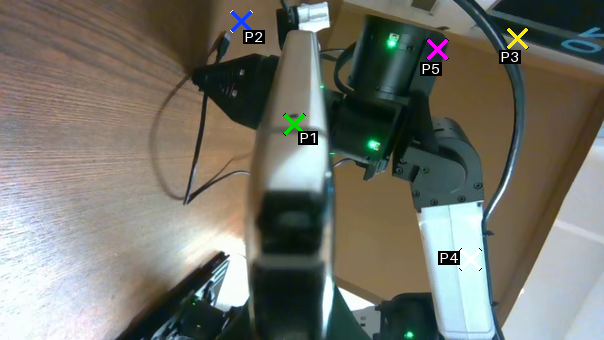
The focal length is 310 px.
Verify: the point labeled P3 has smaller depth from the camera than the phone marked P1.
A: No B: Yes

A

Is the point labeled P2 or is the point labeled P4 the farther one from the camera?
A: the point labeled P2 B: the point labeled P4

A

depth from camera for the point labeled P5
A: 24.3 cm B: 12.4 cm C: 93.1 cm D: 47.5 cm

A

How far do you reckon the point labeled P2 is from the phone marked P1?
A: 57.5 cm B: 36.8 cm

B

